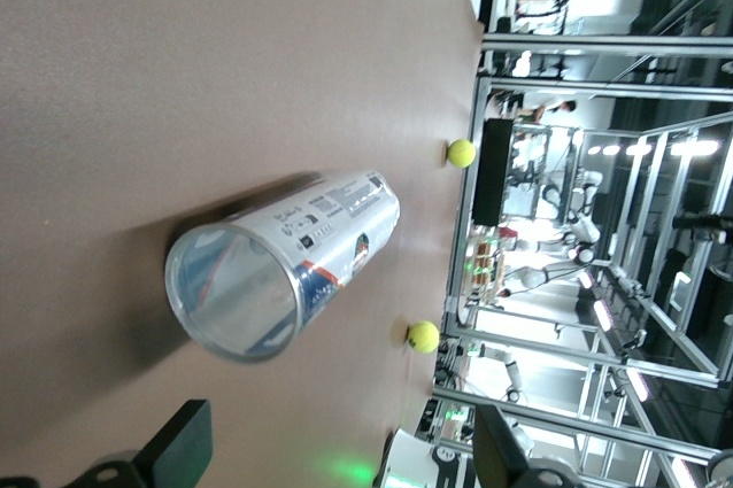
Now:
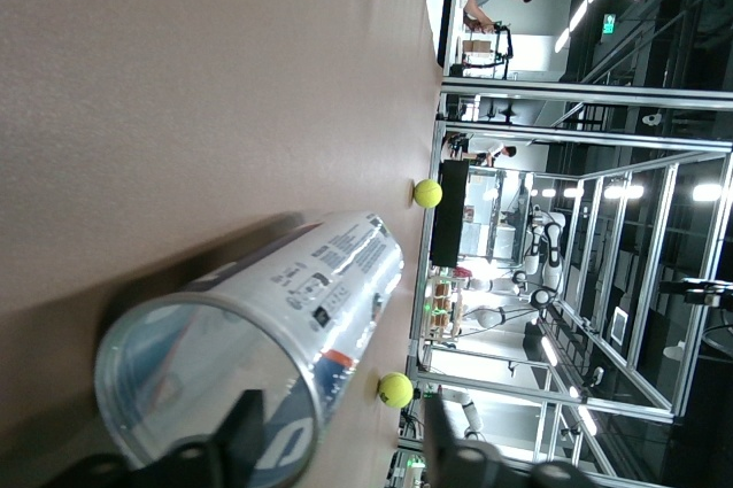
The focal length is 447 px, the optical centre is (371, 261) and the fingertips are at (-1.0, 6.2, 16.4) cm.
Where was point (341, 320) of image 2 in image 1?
[325, 247]
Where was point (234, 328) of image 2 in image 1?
[257, 254]
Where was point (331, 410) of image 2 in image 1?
[312, 311]
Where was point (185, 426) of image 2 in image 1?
[222, 316]
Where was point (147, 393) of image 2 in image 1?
[197, 292]
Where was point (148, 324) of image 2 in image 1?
[199, 247]
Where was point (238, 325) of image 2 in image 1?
[259, 252]
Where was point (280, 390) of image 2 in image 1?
[284, 298]
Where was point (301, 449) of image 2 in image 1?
[282, 337]
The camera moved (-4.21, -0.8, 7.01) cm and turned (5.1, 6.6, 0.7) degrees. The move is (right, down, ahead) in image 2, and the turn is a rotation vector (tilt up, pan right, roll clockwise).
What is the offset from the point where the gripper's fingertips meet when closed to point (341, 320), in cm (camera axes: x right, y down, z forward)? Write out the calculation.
In image 1: (325, 247)
Lens distortion: small
Corrected for the turn = (325, 247) rotated by (-5.1, -6.6, -0.7) degrees = (272, 288)
Shift in x = 272 − 341 = -69 px
Pixels from centre = 272 − 371 = -99 px
Depth = (focal length × move right − pixels from centre × move ahead) / shift = (447 × (-4.21) − (-99) × 7.01) / (-69) = (-1881.87 − (-693.99)) / (-69) = -1187.88 / (-69) = 17.2 cm
Right of the camera = (x − centre x) × depth / focal length = (341 − 371) × 17.2 / 447 = -1.2 cm
Down from the camera = (y − centre y) × depth / focal length = (320 − 261) × 17.2 / 447 = 2.3 cm
Offset = (right, down, depth) − fingertips = (-1.2, 2.3, 17.2) − (-1.0, 6.2, 16.4) = (-0.2, -3.9, 0.8) cm
Is that point where the fingertips would close? no
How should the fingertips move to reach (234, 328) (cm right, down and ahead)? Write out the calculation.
In image 1: (257, 254)
Lens distortion: small
Corrected for the turn = (257, 254) rotated by (-5.1, -6.6, -0.7) degrees = (200, 296)
Shift in x = 200 − 234 = -34 px
Pixels from centre = 200 − 371 = -171 px
Depth = (focal length × move right − pixels from centre × move ahead) / shift = (447 × (-4.21) − (-171) × 7.01) / (-34) = (-1881.87 − (-1198.71)) / (-34) = -683.16 / (-34) = 20.1 cm
Right of the camera = (x − centre x) × depth / focal length = (234 − 371) × 20.1 / 447 = -6.2 cm
Down from the camera = (y − centre y) × depth / focal length = (328 − 261) × 20.1 / 447 = 3.0 cm
Offset = (right, down, depth) − fingertips = (-6.2, 3.0, 20.1) − (-1.0, 6.2, 16.4) = (-5.2, -3.2, 3.7) cm
Is that point where the fingertips would close? no
